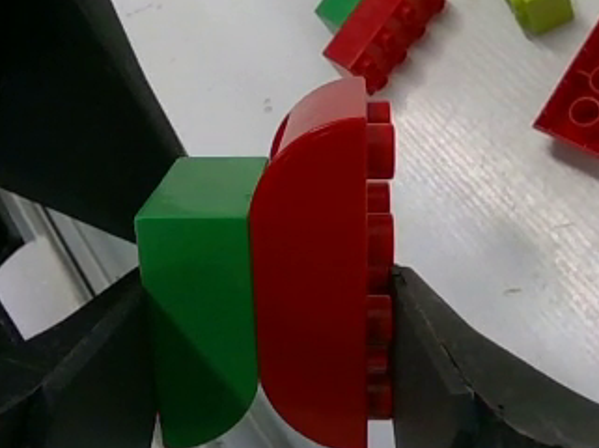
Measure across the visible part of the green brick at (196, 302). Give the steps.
True span ≈ 5.4 cm
Edge pixels: (192, 447), (201, 158)
Span in the image = √((201 - 192)² + (447 - 158)²) = 289 px
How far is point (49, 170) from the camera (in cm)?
17.0
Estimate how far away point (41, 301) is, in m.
0.416
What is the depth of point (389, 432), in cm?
31.7
